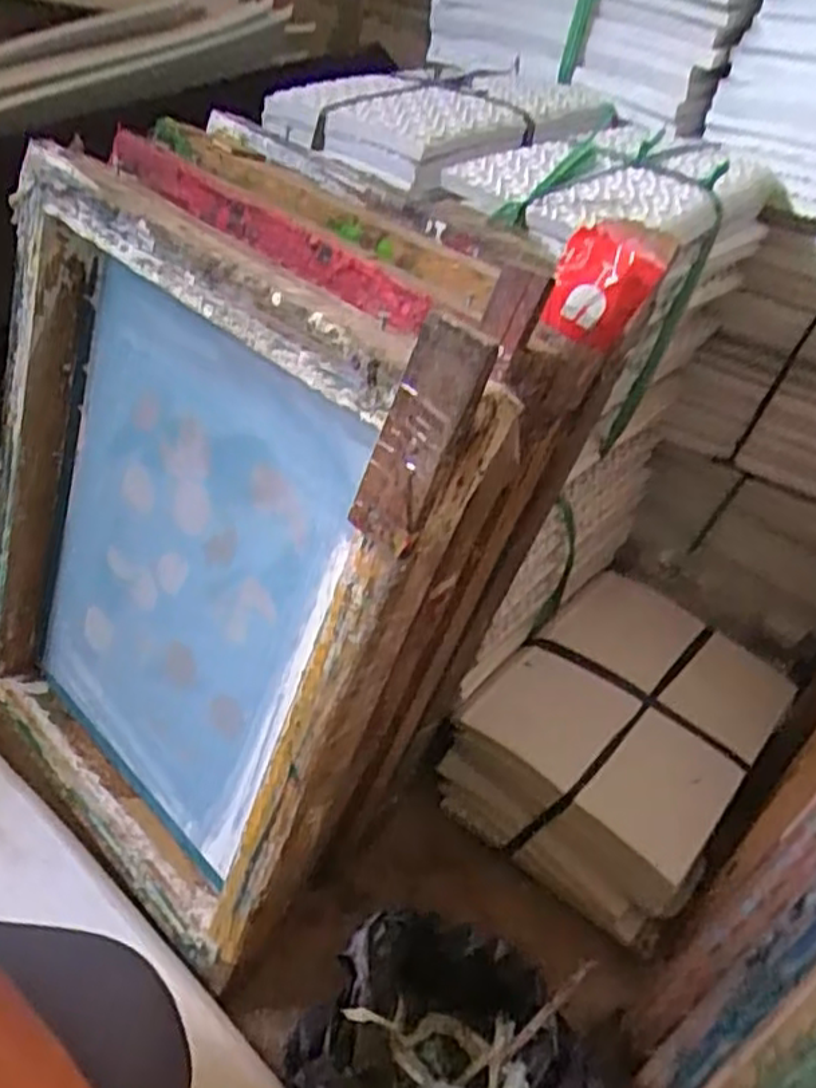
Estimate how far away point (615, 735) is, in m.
0.68
